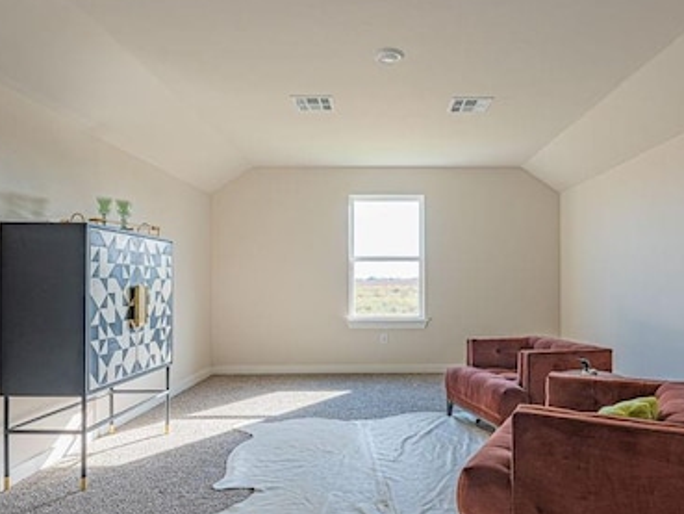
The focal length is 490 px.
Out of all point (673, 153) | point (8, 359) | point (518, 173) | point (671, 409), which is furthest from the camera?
point (518, 173)

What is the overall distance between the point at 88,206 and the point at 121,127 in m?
0.68

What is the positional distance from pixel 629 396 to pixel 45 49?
12.0 feet

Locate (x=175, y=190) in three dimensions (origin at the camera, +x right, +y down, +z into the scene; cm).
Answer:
(-170, -68, 527)

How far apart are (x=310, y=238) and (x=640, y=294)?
3709 millimetres

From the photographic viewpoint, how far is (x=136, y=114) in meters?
3.91

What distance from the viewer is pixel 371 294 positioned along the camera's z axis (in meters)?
6.13

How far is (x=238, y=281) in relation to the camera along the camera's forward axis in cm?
618

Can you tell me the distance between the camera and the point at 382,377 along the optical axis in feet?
18.6

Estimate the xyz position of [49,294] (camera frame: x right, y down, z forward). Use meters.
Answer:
(-1.65, 0.22, 2.95)

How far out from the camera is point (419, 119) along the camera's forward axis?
4.29 metres

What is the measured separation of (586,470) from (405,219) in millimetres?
4704

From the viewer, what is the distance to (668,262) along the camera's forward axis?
12.3 feet

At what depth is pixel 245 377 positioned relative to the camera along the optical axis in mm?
5904

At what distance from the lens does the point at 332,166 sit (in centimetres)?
607

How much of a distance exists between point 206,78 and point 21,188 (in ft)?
4.44

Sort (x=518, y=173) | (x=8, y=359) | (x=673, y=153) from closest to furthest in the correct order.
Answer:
(x=8, y=359) < (x=673, y=153) < (x=518, y=173)

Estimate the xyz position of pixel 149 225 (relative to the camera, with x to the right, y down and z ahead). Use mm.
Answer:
(-1636, -258, 4395)

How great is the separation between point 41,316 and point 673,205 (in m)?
4.52

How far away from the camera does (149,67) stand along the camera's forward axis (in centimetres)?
341

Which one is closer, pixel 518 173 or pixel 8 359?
pixel 8 359

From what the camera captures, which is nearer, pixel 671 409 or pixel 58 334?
pixel 671 409

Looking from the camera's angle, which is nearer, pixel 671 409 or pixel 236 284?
pixel 671 409
